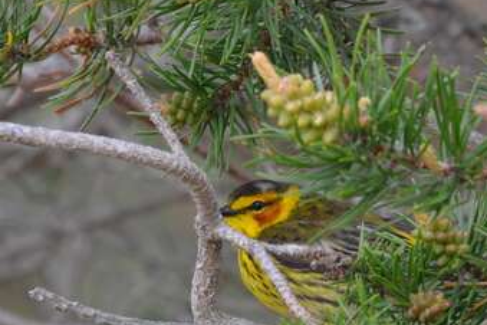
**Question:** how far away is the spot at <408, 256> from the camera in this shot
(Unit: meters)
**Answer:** Roughly 0.690 meters from the viewpoint.

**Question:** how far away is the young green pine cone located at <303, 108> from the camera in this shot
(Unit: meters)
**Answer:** Roughly 0.606 meters from the viewpoint.

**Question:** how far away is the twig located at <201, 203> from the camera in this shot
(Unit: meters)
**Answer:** Roughly 0.723 meters from the viewpoint.

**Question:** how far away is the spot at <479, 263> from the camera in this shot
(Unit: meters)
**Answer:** Roughly 0.676 meters from the viewpoint.

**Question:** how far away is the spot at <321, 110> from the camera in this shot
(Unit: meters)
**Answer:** Roughly 0.608 meters from the viewpoint.

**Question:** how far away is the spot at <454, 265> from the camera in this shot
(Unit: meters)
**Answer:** Roughly 0.687 meters from the viewpoint.

